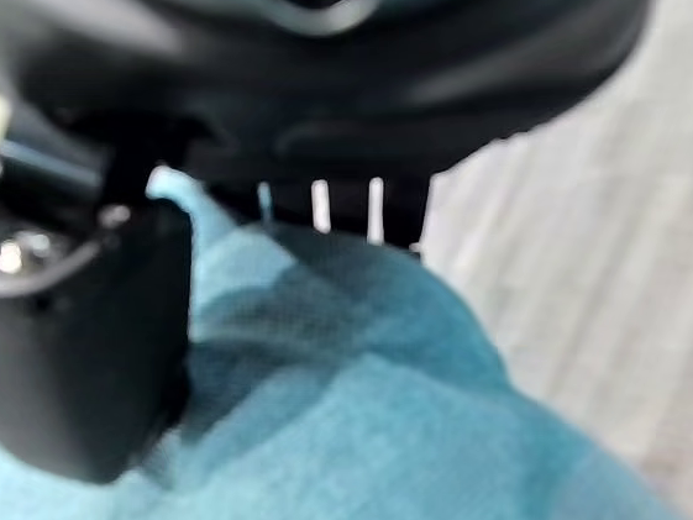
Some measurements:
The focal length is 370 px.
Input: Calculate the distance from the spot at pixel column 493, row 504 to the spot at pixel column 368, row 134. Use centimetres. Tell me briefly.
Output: 8.7 cm
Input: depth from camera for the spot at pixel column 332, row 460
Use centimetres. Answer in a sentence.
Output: The camera is 8.7 cm from the spot at pixel column 332, row 460.
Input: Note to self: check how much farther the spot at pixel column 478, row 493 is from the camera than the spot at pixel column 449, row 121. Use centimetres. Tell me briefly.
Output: About 2.6 cm.
